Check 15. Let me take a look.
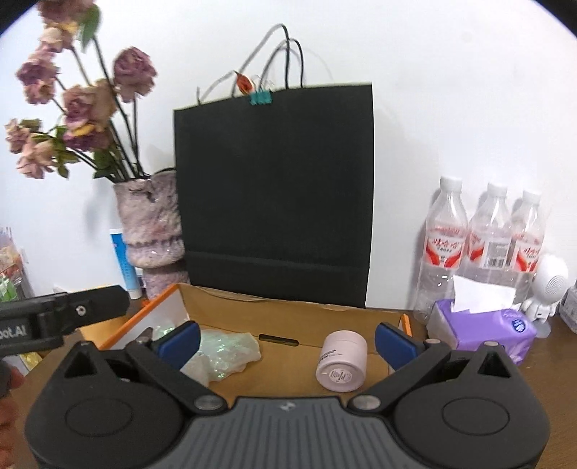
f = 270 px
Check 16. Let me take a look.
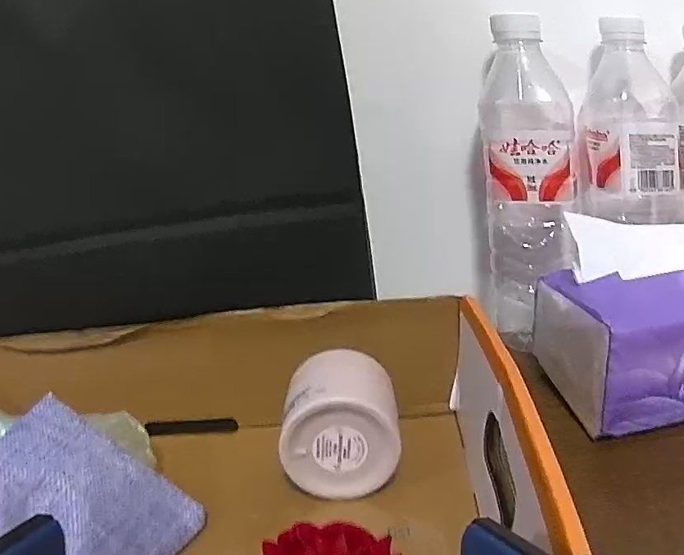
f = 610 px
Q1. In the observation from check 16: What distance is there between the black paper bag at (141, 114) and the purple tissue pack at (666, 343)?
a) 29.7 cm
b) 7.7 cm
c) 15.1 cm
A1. a)

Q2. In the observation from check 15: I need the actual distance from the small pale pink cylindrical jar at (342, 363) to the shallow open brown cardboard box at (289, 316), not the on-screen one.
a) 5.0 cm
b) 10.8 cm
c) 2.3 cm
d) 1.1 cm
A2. b)

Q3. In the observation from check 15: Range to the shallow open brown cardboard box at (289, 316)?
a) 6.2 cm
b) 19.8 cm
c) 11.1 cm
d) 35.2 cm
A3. d)

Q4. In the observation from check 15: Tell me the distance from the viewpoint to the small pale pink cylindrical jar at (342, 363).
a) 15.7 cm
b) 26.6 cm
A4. b)

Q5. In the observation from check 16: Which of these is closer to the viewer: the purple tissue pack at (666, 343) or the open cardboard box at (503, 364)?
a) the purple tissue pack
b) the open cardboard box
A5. b)

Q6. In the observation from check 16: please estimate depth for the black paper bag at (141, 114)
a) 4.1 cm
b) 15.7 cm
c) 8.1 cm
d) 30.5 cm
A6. d)

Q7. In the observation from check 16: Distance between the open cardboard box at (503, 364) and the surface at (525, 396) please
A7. 2.8 cm

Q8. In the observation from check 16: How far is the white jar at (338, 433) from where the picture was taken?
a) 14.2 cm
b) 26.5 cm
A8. b)

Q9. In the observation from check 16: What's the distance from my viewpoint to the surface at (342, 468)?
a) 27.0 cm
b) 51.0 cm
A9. a)

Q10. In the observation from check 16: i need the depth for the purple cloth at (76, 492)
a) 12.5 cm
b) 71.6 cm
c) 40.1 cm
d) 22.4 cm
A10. d)

